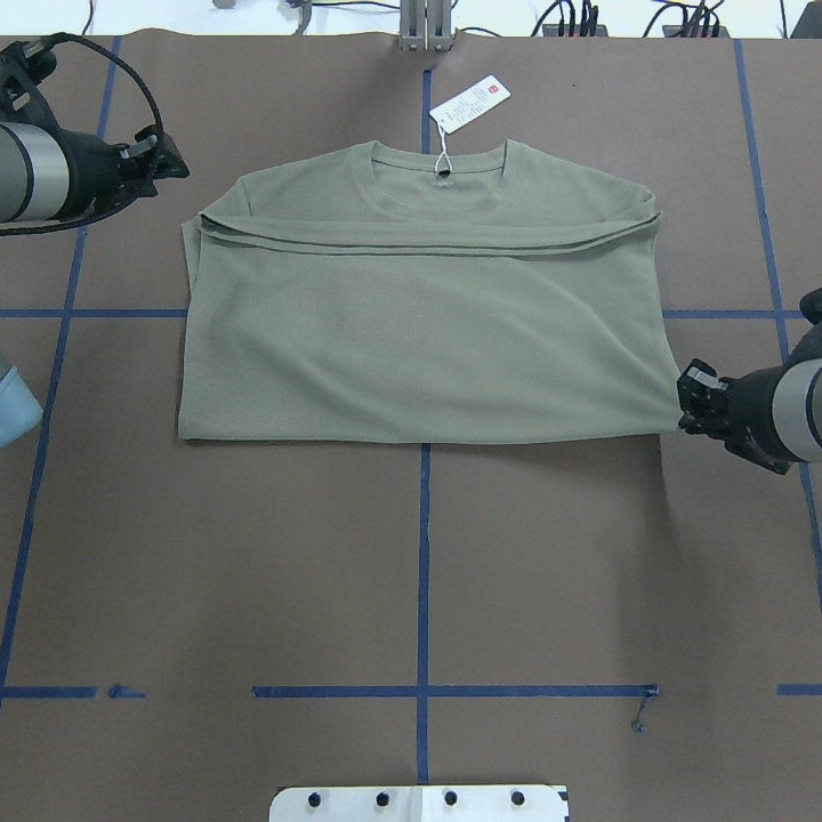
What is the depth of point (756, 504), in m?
0.825
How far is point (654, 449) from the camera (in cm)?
84.9
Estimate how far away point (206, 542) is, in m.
0.807
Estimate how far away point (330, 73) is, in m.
1.022
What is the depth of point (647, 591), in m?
0.793
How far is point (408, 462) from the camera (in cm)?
83.6
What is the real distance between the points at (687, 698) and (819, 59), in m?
0.816
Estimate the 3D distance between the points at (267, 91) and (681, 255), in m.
0.553
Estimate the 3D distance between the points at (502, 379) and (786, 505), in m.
0.319
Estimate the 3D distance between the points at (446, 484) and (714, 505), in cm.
27.7
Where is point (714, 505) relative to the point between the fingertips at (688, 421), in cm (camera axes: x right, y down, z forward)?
4.0, 8.7, 4.7
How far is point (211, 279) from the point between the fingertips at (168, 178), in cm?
11.6
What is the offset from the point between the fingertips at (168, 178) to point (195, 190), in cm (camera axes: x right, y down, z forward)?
-1.5, -2.6, 13.7
